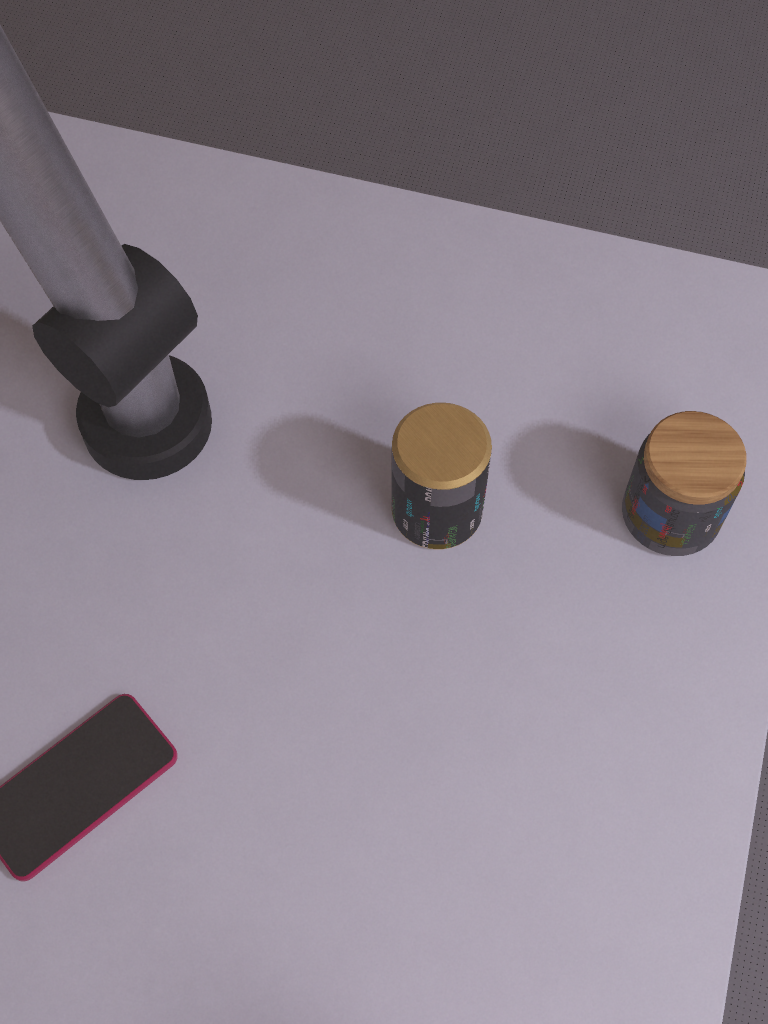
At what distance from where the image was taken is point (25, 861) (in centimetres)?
91.9

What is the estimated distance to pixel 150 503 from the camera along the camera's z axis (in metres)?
1.058

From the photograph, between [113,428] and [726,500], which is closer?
[726,500]

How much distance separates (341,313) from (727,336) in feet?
1.108

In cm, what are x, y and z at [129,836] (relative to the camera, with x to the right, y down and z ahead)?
(-18.3, 23.4, 93.5)

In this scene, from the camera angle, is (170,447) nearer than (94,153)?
Yes

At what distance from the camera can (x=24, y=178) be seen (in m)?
0.828

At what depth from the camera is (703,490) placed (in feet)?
3.108

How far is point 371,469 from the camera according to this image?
1.072m

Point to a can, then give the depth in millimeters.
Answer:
[439, 474], 944 millimeters

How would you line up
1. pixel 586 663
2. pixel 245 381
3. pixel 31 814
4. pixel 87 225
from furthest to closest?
pixel 245 381 → pixel 586 663 → pixel 31 814 → pixel 87 225

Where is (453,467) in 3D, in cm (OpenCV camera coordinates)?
(5.1, -3.2, 94.7)

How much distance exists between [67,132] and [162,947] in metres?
0.762

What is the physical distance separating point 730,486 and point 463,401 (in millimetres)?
252

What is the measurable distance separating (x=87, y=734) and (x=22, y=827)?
0.260 ft

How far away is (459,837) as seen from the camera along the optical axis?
0.933 m

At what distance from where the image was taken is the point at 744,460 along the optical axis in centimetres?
95.9

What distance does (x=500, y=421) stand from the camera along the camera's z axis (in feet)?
3.585
